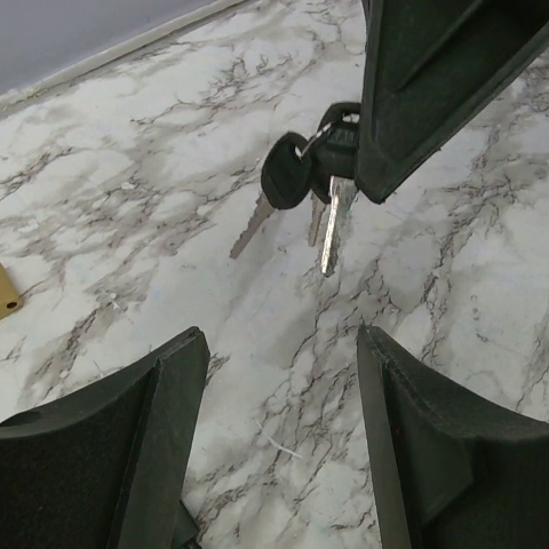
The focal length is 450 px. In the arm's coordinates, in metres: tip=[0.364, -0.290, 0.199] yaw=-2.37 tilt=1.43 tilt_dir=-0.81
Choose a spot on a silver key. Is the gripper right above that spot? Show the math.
Silver key: at (342, 189)
Going straight down, the gripper lands at: (267, 449)
Offset right in the image ≈ 0.020 m
Offset up in the image ≈ 0.049 m
Image right, in the arm's axes = (cos(yaw), sin(yaw)) = (cos(-2.37), sin(-2.37)) = (-0.717, -0.697)
Image up, in the arm's axes = (-sin(yaw), cos(yaw)) = (0.697, -0.717)
Move = offset right × image right + offset up × image up = 0.020 × (-0.717, -0.697) + 0.049 × (0.697, -0.717) = (0.020, -0.049) m
Goal = tip + move = (0.364, -0.290) + (0.020, -0.049) = (0.384, -0.339) m
Length of the move = √(0.020² + (-0.049)²) = 0.053 m
Lined up (within 0.02 m)? 0.053 ≥ 0.02, so no
